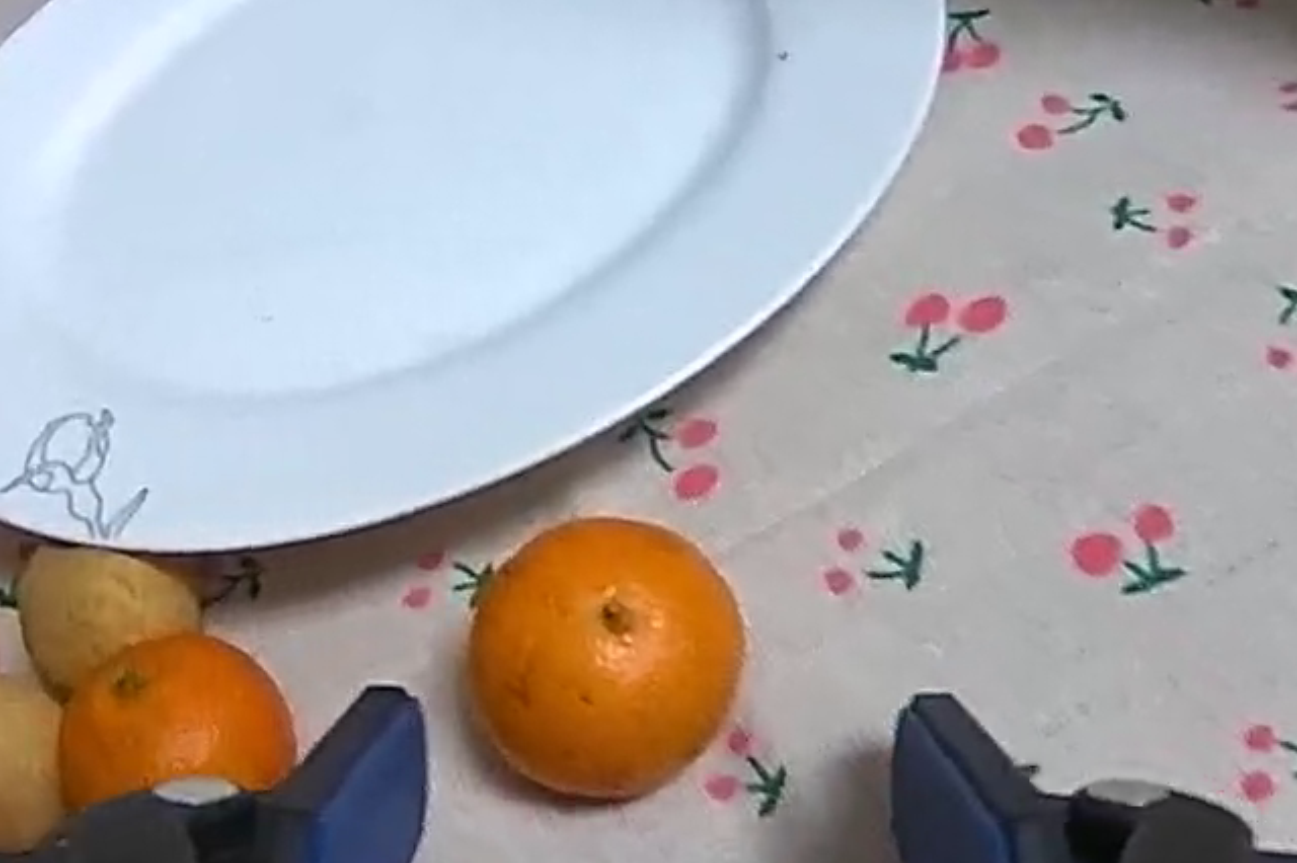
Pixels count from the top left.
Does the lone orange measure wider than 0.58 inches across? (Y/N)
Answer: Y
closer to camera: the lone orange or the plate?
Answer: the lone orange
